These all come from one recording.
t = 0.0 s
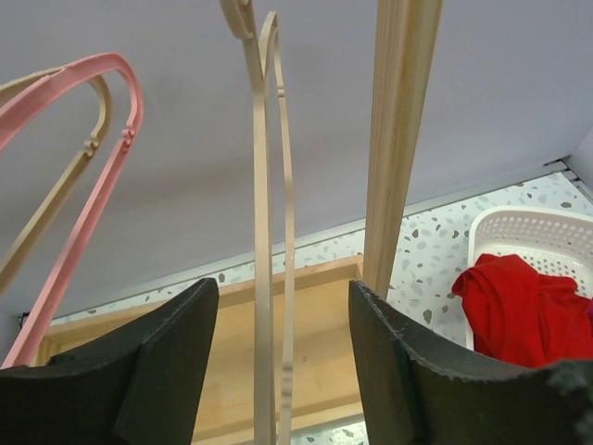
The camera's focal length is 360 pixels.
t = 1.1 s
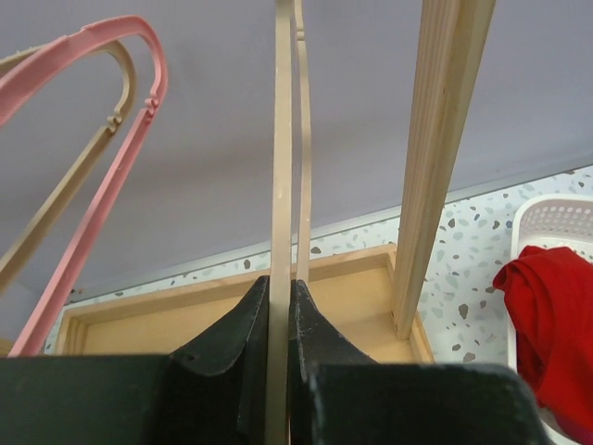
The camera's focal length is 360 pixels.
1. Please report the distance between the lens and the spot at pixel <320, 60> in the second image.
44.4cm
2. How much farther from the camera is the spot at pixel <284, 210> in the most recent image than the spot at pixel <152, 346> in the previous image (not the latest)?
4.8cm
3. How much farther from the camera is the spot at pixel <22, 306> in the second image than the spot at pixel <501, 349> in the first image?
21.5cm
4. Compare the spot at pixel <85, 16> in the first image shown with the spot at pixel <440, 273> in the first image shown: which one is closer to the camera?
The spot at pixel <85, 16> in the first image shown
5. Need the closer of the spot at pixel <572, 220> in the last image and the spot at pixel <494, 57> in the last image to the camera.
The spot at pixel <494, 57> in the last image
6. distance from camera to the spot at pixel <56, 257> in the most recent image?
63.0cm
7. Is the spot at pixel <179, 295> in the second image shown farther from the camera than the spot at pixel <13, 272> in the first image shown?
Yes
